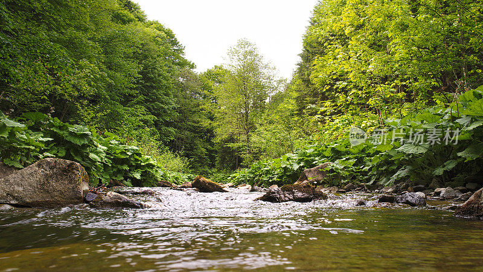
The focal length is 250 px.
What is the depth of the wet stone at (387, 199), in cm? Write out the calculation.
Opposite edges: (378, 198), (395, 199)
Real span ≈ 25.4 cm
Apparent span = sqrt((395 - 378)^2 + (199 - 198)^2) = 17 px
Distance = focal length * real span / apparent span = 250 * 25.4 / 17 = 373.5 cm
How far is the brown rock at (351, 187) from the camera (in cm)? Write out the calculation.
Opposite edges: (345, 191), (356, 185)
Real span ≈ 28.6 cm
Apparent span = sqrt((356 - 345)^2 + (191 - 185)^2) = 13 px
Distance = focal length * real span / apparent span = 250 * 28.6 / 13 = 550.0 cm
